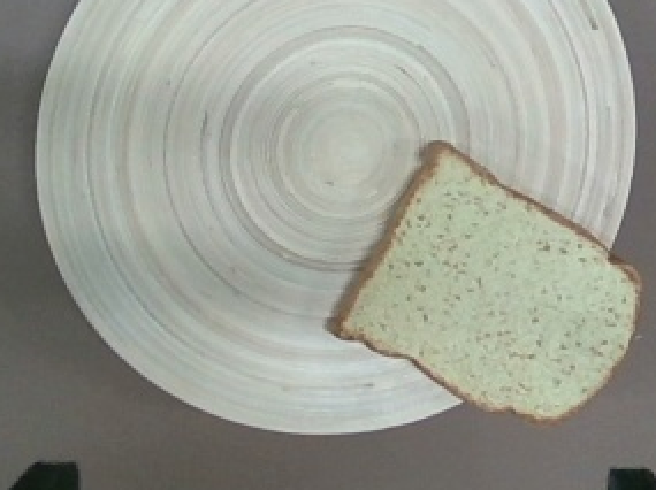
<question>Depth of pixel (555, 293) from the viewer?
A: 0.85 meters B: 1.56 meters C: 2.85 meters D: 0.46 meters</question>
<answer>D</answer>
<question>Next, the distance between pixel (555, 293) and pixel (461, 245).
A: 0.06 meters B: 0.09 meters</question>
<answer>A</answer>
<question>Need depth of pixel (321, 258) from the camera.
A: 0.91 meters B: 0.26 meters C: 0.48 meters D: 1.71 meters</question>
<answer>C</answer>
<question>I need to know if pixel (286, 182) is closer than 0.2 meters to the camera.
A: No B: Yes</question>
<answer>A</answer>
